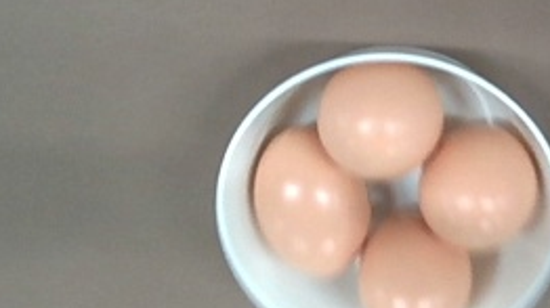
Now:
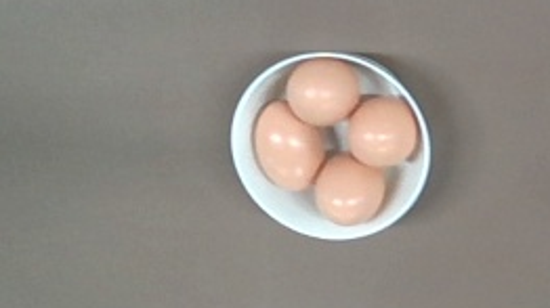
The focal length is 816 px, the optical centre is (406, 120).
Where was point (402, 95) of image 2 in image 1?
[515, 122]
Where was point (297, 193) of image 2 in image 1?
[324, 281]
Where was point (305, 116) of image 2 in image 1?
[350, 162]
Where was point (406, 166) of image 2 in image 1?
[518, 243]
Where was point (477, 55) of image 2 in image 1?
out of view
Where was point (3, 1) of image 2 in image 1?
out of view
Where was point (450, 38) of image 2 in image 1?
out of view
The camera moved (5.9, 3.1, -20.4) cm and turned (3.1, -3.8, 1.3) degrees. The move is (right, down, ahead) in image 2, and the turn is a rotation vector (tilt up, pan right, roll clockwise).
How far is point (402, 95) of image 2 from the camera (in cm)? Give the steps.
Match in image 1: (515, 122)
Lens distortion: small
Without the rotation = (515, 122) rotated by (-3.1, 3.8, -1.3) degrees = (571, 163)
Disparity in x = 571 − 402 = 169 px
Pixels from centre = 571 − 406 = 165 px
Depth = (focal length × move right − pixels from centre × move ahead) / disparity = (816 × 5.9 − 165 × (-20.4)) / 169 = (4814.4 − (-3366)) / 169 = 8180.4 / 169 = 48.4 cm
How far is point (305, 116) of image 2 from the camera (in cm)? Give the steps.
Match in image 1: (350, 162)
Lens distortion: small
Without the rotation = (350, 162) rotated by (-3.1, 3.8, -1.3) degrees = (406, 207)
Disparity in x = 406 − 305 = 101 px
Pixels from centre = 406 − 406 = 0 px
Depth = (focal length × move right − pixels from centre × move ahead) / disparity = (816 × 5.9 − 0 × (-20.4)) / 101 = (4814.4 − 0) / 101 = 4814.4 / 101 = 47.7 cm
